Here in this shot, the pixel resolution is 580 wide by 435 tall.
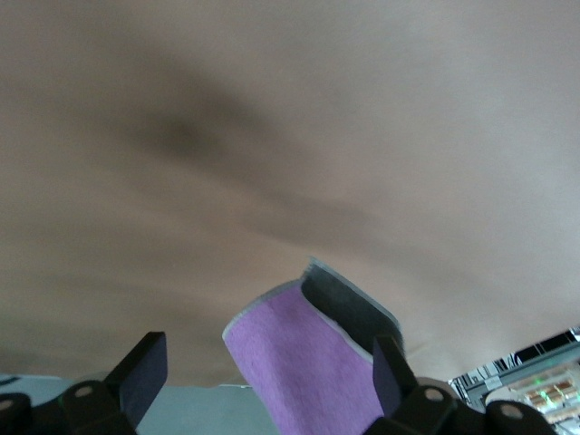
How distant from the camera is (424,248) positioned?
625 millimetres

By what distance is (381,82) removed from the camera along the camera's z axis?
360mm

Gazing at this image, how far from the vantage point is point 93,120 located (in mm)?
327

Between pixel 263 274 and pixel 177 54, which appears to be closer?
pixel 177 54

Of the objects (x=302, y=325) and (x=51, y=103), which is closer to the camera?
(x=302, y=325)

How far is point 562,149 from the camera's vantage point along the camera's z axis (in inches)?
19.63

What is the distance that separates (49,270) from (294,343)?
0.380m

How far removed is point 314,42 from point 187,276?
1.241 feet

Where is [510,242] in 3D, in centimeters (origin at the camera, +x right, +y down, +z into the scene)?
(42.2, 4.1, 67.5)

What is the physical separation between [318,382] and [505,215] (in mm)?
501

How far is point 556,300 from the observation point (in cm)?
98.9

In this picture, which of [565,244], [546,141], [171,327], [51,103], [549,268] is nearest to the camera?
[51,103]

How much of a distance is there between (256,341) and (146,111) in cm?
23.4

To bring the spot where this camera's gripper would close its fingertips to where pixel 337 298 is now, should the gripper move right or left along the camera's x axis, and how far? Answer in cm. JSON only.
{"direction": "right", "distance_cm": 4.7}

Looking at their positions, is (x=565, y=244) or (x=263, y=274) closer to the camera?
(x=263, y=274)

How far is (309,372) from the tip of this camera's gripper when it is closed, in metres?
0.115

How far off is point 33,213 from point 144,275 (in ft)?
0.555

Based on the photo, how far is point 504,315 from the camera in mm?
993

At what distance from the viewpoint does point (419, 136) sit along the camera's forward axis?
1.393ft

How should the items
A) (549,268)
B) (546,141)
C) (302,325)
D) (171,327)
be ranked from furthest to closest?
(549,268) → (171,327) → (546,141) → (302,325)

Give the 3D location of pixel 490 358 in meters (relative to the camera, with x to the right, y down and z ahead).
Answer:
(0.759, 0.526, 1.335)

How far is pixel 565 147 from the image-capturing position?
1.628 feet

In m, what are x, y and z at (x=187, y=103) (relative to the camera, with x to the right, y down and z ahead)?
(-0.101, -0.112, 0.334)

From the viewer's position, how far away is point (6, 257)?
17.02 inches

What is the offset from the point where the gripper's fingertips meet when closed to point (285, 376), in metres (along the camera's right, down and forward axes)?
(0.004, 0.056, 0.102)

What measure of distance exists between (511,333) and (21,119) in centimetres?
134.0

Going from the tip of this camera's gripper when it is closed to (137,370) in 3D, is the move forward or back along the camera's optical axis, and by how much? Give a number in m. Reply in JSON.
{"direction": "back", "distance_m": 0.042}
